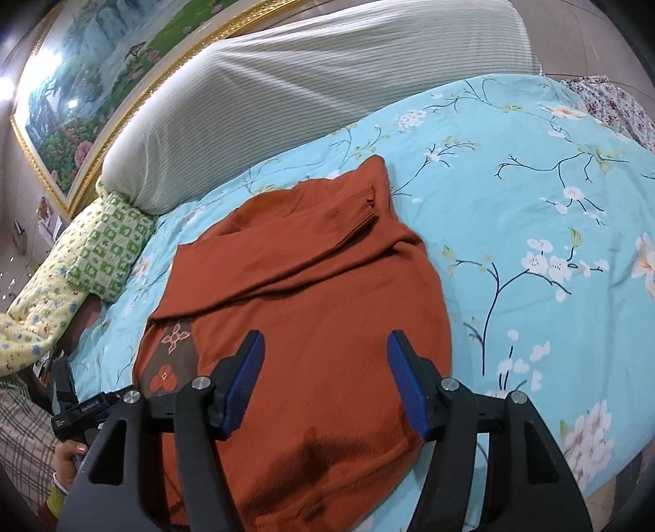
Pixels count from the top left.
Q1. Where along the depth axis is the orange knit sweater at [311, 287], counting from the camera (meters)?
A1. That's 0.294 meters.

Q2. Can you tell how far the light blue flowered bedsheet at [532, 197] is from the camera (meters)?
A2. It's roughly 0.212 meters from the lens.

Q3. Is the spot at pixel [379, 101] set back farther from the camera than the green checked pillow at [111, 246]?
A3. no

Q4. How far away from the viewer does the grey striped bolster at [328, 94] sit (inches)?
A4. I'd say 20.1 inches.

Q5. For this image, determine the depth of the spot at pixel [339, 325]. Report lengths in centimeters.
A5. Roughly 24.0 centimeters from the viewpoint.

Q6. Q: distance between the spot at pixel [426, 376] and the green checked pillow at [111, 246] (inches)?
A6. That's roughly 35.7 inches.

